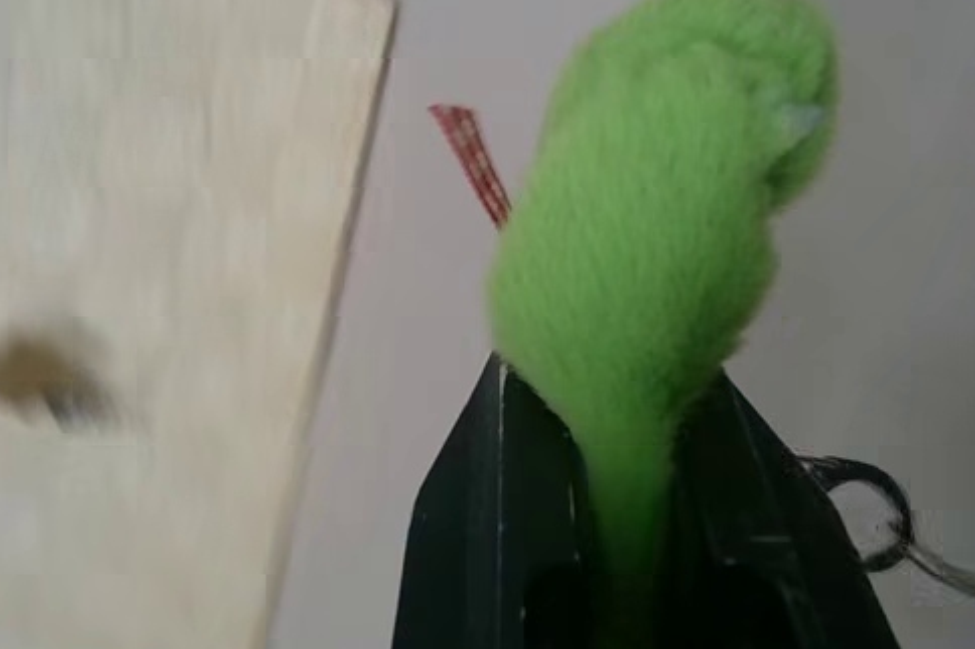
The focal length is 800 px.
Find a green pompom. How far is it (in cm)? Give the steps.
Pixel: (687, 127)
Edge pixels: (493, 266), (734, 348)
Apparent size = sqrt((734 - 493)**2 + (348 - 266)**2) = 255 px
Real size ~ 2.2 cm
Depth = focal length * real size / apparent size = 800 * 2.2 / 255 = 6.9 cm
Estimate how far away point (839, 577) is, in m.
0.06
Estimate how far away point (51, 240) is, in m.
0.29
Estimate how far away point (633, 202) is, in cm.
6.4
